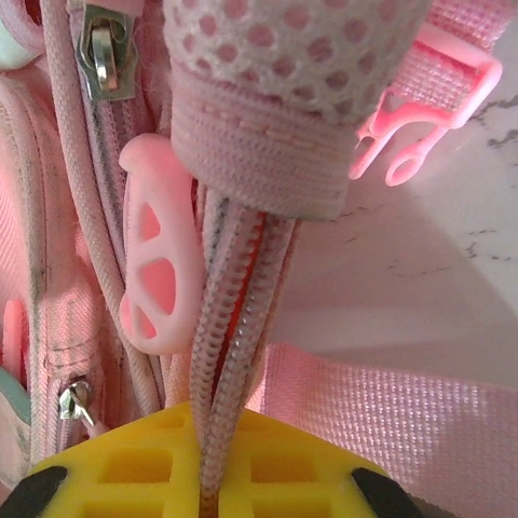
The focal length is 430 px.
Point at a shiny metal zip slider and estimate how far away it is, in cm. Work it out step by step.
Position in the image: (107, 53)
Endpoints: (78, 52), (136, 52)
Apparent size = 136 − 78 = 58 px
Actual size ≈ 1.1 cm
Depth = focal length × actual size ÷ apparent size = 430 × 1.1 ÷ 58 = 8.2 cm
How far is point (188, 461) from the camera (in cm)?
6.5
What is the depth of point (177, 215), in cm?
6.6
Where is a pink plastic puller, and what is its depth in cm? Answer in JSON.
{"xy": [164, 264], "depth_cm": 7.0}
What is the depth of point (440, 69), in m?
0.08
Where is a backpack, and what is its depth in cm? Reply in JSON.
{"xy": [59, 220], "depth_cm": 11.0}
